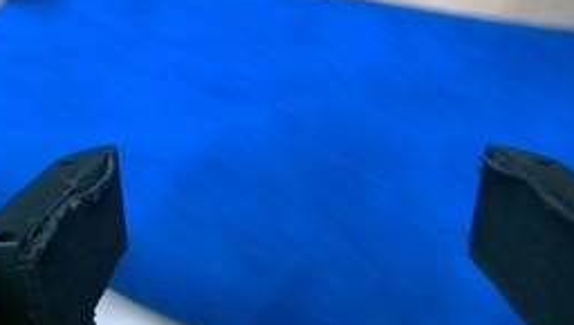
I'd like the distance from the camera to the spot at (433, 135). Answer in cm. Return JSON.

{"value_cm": 17.8}

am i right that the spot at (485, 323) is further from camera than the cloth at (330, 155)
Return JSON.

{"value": false}

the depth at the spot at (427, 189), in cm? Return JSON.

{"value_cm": 16.6}

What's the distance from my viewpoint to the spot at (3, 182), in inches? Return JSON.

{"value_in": 7.2}

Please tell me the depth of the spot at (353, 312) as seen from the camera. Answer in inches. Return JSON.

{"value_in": 5.7}

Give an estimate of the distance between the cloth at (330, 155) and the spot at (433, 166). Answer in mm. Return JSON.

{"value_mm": 36}

